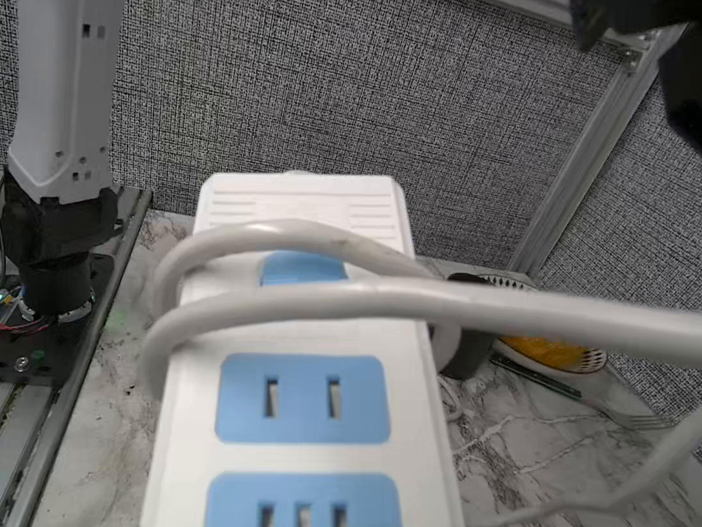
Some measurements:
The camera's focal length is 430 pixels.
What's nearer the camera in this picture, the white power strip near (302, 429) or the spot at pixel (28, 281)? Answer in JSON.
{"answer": "white power strip near (302, 429)"}

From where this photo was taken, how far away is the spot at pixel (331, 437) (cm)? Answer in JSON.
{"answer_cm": 7.8}

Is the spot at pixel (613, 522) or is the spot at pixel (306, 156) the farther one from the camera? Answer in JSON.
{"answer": "spot at pixel (306, 156)"}

